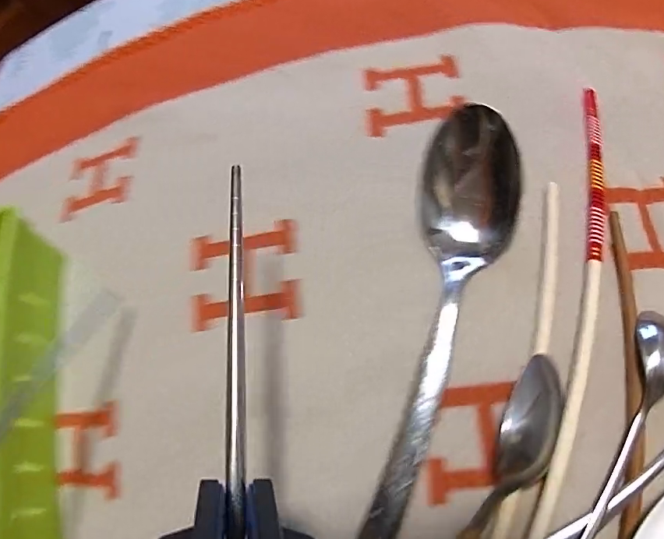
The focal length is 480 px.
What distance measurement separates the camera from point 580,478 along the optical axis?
138mm

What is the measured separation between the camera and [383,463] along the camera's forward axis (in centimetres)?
15.6

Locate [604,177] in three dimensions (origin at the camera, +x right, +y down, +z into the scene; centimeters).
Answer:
(11.7, -4.4, 17.8)

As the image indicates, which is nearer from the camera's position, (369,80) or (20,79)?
(369,80)

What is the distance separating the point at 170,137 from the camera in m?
0.24

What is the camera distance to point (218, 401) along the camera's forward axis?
17.9 centimetres

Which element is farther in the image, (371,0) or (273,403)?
(371,0)

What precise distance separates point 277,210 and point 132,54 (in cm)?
18.7

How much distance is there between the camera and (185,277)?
206 millimetres

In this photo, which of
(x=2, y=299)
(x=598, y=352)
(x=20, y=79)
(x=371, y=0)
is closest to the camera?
(x=598, y=352)

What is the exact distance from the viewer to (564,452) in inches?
5.32

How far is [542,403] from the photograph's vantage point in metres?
0.14

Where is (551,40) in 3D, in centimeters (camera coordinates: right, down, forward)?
(11.9, -12.4, 21.2)

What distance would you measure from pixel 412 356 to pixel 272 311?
2.30 inches

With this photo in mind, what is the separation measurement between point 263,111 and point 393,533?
19.8 centimetres

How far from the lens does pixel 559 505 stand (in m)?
0.14

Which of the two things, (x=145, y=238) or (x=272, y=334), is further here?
(x=145, y=238)

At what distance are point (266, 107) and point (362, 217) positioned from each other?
0.08m

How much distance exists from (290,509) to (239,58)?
234mm

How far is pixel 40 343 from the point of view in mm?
196

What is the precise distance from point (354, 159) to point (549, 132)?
0.293 ft

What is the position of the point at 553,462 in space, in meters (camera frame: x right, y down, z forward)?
(0.075, 0.057, 0.135)

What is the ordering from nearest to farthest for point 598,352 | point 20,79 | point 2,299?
point 598,352 → point 2,299 → point 20,79
